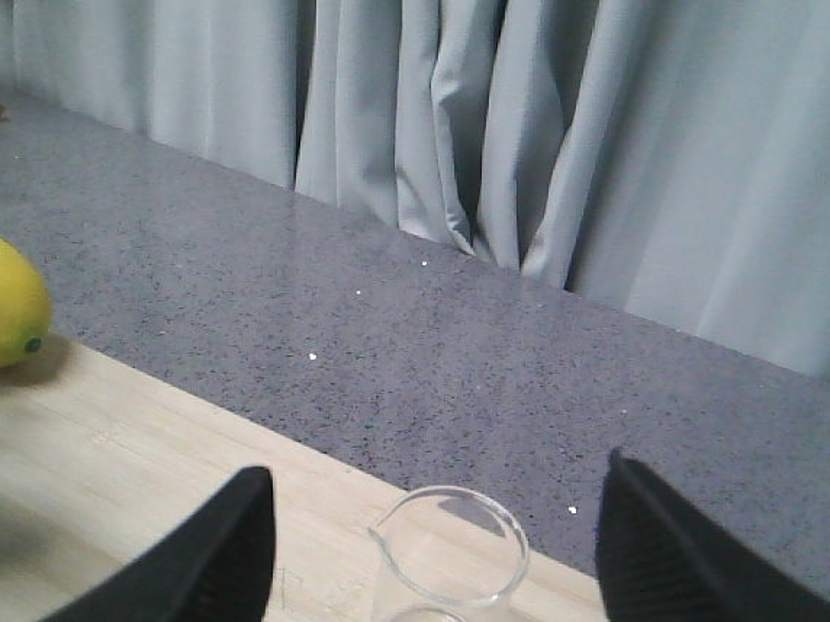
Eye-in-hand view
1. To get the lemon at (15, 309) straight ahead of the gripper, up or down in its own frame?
Go down.
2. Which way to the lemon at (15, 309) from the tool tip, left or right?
Easy: left.
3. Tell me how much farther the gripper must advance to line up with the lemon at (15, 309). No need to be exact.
22 centimeters along the approach axis.
